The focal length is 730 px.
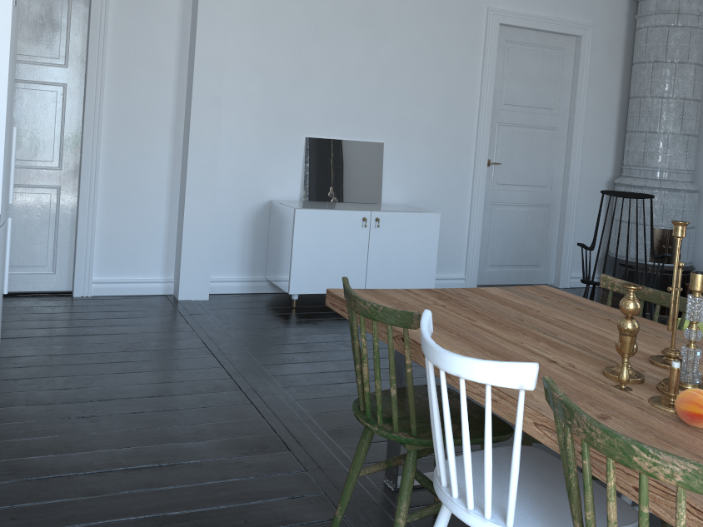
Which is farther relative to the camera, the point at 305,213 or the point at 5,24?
the point at 305,213

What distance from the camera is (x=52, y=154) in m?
4.99

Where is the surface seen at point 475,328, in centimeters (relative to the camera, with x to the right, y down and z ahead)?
(39, 20, 238)

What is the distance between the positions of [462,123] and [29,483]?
464 cm

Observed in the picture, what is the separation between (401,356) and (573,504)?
50.1 inches

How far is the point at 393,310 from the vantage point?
209cm

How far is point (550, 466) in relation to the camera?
2.09 meters

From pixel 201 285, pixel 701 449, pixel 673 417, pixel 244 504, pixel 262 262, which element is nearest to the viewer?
pixel 701 449

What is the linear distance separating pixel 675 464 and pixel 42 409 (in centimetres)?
275

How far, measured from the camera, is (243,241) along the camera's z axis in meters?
5.66

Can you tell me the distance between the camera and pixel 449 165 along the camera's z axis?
20.7 ft

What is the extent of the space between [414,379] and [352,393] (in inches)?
17.6

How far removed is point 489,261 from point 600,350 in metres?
4.53

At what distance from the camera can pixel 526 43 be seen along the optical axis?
21.2ft

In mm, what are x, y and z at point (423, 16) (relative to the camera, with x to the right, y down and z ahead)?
(605, -2053, 5926)

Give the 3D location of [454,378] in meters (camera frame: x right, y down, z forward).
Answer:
(0.27, 0.30, 1.99)

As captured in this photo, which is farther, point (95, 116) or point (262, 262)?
point (262, 262)

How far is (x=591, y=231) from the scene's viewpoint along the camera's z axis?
7.10 meters

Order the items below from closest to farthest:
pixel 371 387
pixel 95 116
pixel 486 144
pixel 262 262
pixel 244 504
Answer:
1. pixel 244 504
2. pixel 371 387
3. pixel 95 116
4. pixel 262 262
5. pixel 486 144

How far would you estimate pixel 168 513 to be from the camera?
2.54 m

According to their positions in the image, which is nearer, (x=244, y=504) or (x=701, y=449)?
(x=701, y=449)

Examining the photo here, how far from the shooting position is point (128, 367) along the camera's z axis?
387cm

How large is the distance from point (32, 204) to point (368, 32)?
9.39ft
